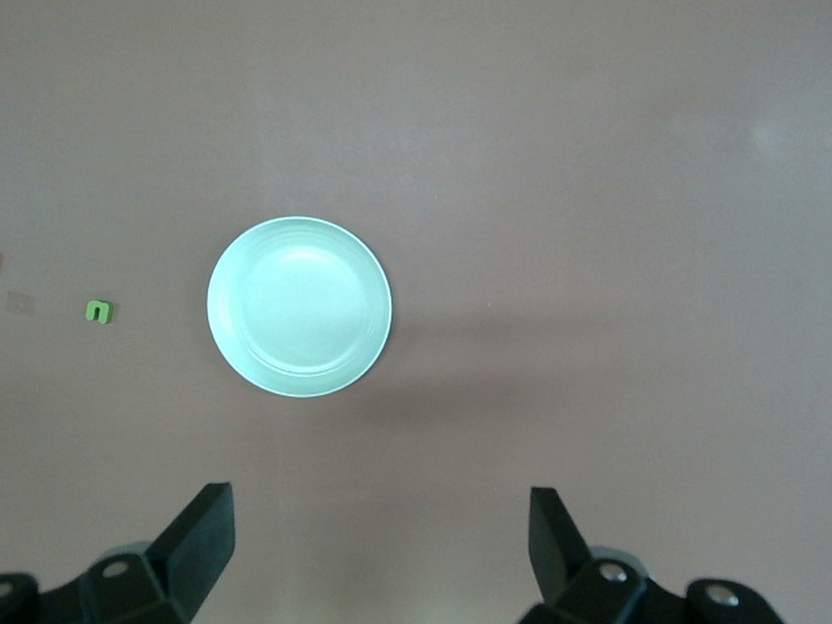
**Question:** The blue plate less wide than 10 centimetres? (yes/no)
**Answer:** No

